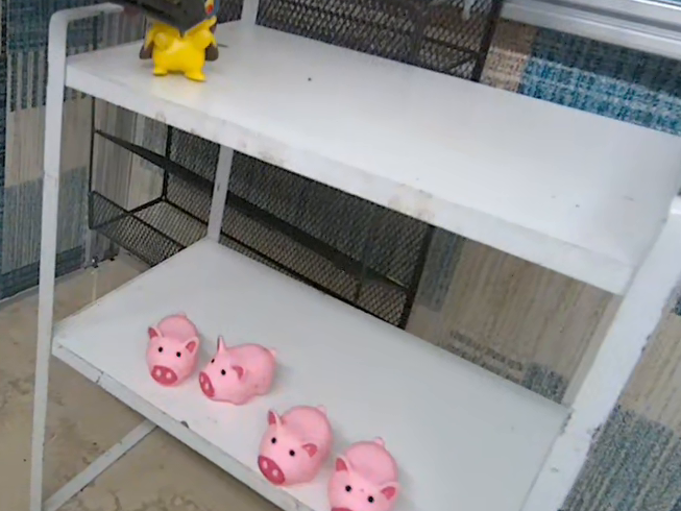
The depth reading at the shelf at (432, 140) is 35.9 cm.
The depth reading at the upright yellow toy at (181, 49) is 36.0 cm.
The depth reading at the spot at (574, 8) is 56.1 cm.
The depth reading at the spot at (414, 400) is 48.3 cm.
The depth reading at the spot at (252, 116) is 33.9 cm.
